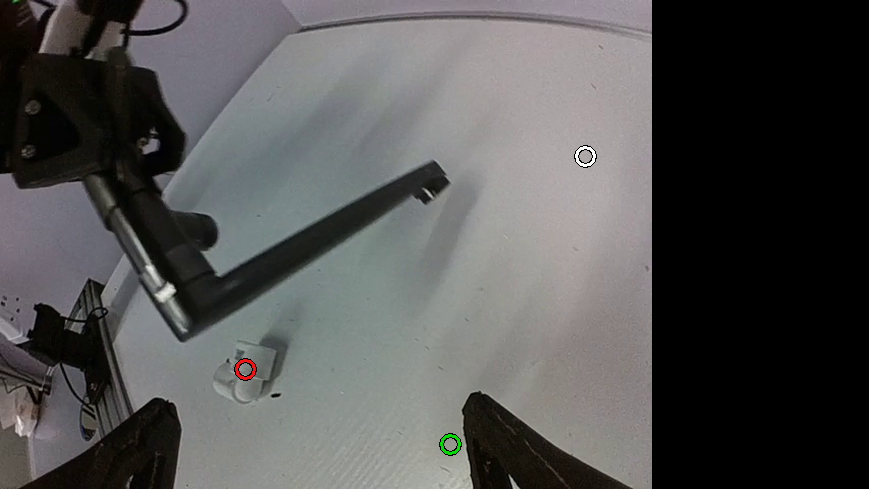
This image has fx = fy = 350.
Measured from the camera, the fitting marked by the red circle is 28.5 centimetres away.
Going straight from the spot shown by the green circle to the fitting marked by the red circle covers 17.7 centimetres.
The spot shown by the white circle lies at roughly 22.2 centimetres from the camera.
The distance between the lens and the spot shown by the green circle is 19.7 centimetres.
